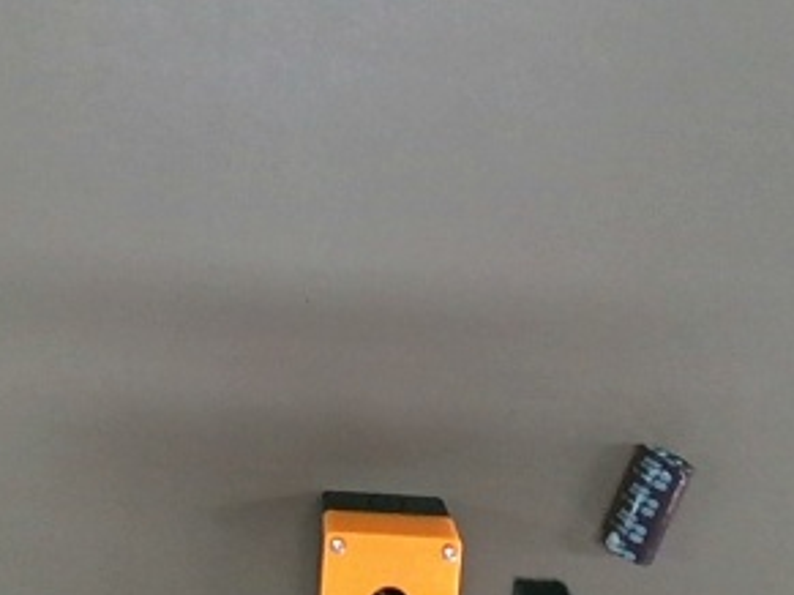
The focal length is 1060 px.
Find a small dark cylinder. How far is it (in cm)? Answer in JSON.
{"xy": [648, 500], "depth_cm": 58.9}
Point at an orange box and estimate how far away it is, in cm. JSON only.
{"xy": [391, 590], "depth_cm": 56.9}
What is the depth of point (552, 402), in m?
0.60
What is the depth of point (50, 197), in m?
0.60
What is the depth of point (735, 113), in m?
0.59
